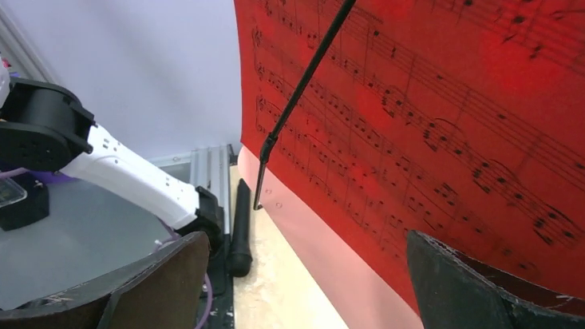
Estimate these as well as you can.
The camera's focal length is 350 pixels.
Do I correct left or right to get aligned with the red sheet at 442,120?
right
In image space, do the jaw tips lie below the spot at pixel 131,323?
no
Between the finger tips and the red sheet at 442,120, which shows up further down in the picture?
the finger tips
